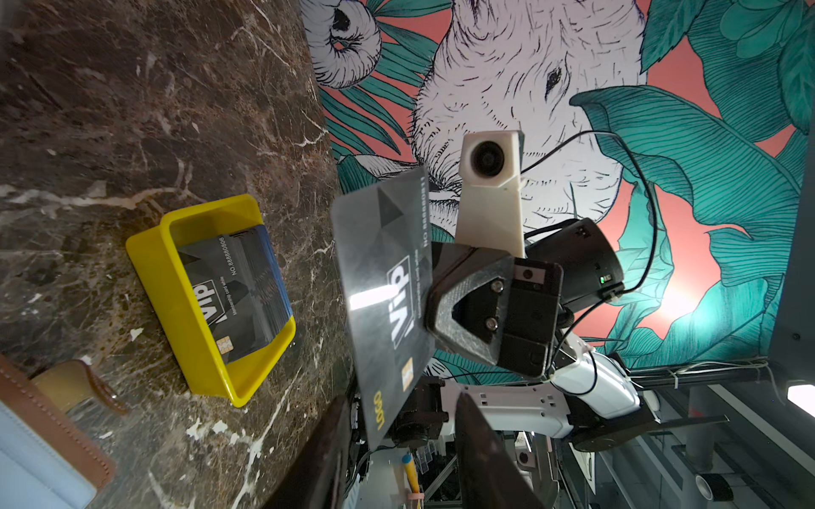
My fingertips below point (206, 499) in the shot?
no
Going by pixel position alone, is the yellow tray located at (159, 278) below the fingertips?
no
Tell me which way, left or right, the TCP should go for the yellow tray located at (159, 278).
left
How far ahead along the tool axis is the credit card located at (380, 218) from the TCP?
2.1 cm
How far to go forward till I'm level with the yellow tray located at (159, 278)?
9.0 cm
